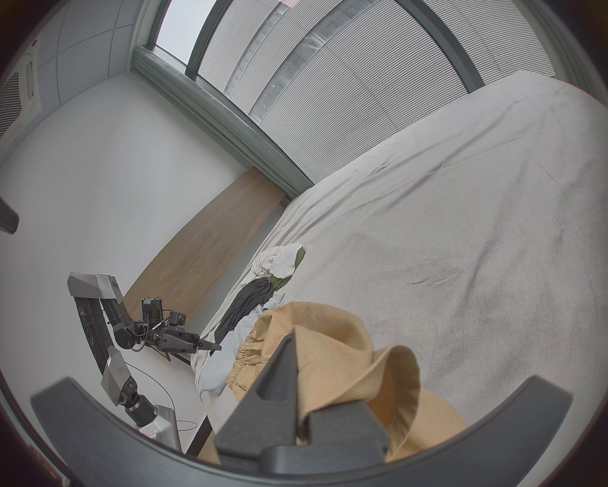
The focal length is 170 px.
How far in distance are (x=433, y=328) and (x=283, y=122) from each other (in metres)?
1.46

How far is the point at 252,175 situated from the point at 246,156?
0.579ft

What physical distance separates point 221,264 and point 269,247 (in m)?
0.35

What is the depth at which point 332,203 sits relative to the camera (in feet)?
2.38

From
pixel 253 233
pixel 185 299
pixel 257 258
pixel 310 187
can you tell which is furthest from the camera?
pixel 310 187

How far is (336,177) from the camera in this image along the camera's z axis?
100.3cm

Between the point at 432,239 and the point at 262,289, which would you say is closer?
the point at 432,239

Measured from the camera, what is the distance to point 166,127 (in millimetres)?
1012

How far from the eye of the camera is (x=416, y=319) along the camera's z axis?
0.19m

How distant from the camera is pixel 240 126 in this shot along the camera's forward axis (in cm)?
111.2

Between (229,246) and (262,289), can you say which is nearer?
(262,289)

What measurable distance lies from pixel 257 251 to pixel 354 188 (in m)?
0.73

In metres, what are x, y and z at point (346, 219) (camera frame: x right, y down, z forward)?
(0.138, -0.078, 0.538)

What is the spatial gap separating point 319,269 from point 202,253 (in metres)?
0.84

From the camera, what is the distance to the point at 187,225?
37.46 inches

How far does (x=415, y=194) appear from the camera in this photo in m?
0.36

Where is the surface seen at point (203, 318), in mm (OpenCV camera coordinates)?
(-614, 457, 885)

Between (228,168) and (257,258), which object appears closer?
(257,258)

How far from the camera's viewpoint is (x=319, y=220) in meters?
0.70

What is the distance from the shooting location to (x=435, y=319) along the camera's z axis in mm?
171

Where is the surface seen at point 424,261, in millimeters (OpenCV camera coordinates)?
(196, 29, 239)

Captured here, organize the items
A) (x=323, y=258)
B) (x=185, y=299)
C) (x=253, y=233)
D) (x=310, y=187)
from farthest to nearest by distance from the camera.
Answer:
1. (x=310, y=187)
2. (x=253, y=233)
3. (x=185, y=299)
4. (x=323, y=258)

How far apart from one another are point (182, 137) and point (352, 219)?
5.151 ft
